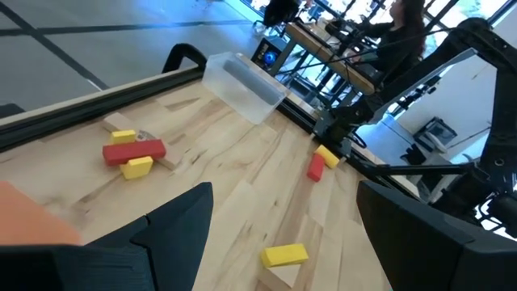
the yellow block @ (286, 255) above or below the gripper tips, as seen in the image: below
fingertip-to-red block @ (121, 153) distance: 11.7 in
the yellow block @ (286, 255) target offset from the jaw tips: 1.0 in to the right, 8.5 in down and 8.0 in forward
